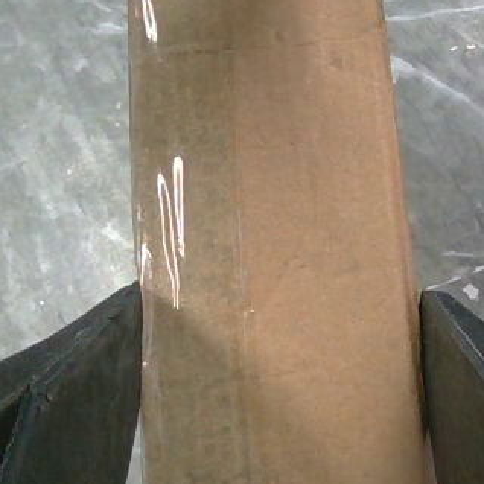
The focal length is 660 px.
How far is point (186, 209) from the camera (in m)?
0.143
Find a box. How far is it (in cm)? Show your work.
Position in the image: (282, 425)
Opposite edges: (140, 271), (410, 251)
Size in pixels = √((410 − 140)² + (271 − 251)²) = 271 px
Actual size ≈ 5.8 cm
Depth = focal length × actual size / size in pixels = 660 × 5.8 / 271 = 14.1 cm
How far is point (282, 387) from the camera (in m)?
0.136
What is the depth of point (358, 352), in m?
0.138
